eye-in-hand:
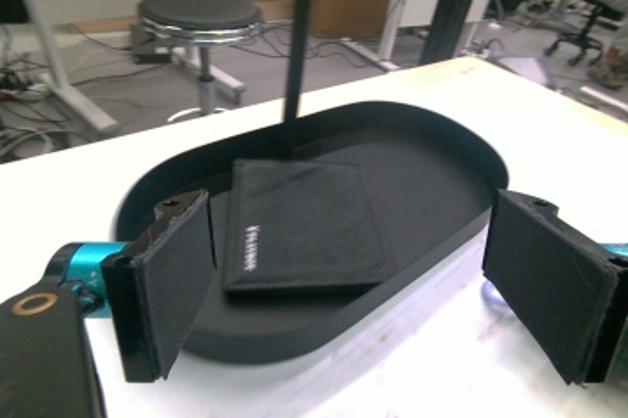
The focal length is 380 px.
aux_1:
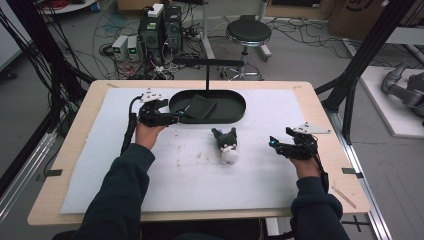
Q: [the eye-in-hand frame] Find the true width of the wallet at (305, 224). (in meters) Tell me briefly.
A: The breadth of the wallet at (305, 224) is about 0.096 m.
